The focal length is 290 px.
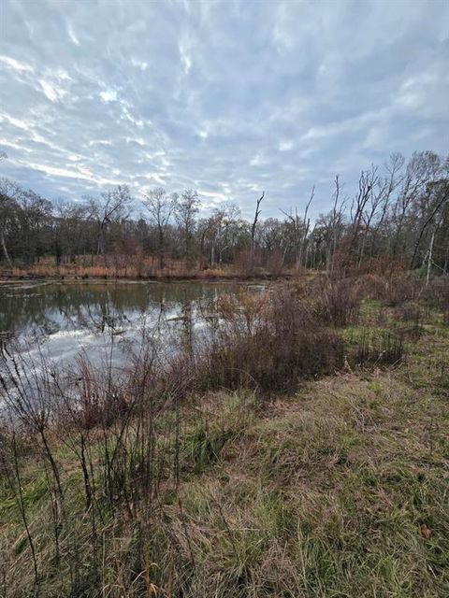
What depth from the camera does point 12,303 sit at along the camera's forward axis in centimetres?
1566

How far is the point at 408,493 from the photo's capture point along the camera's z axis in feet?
7.40

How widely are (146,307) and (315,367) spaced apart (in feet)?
36.7

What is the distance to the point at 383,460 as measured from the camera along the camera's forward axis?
2.60 meters

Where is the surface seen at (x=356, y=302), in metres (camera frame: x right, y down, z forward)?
(4.54, 0.11, 9.98)

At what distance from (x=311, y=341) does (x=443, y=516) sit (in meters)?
3.96

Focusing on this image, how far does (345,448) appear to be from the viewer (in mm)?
2832

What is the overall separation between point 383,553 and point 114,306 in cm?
1528

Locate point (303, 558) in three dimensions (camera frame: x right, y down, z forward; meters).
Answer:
(0.48, 1.59, 1.78)

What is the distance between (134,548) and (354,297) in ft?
32.3

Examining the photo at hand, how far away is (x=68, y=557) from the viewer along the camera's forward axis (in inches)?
66.7

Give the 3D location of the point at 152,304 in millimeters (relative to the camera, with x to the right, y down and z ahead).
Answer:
(-4005, 284, 16094)

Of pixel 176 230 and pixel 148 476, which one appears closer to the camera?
pixel 148 476

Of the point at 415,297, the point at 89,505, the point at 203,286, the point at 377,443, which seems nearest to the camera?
the point at 89,505

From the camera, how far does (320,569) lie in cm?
176

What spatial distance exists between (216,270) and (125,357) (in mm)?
27812

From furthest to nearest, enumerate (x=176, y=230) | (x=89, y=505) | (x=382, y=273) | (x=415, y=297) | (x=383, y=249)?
(x=176, y=230)
(x=383, y=249)
(x=382, y=273)
(x=415, y=297)
(x=89, y=505)

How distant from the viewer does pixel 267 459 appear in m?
2.81

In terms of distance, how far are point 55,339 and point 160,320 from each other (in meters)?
3.49

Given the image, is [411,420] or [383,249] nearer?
[411,420]

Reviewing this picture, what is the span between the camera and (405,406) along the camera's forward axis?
11.7 ft

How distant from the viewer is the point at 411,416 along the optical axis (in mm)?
3373
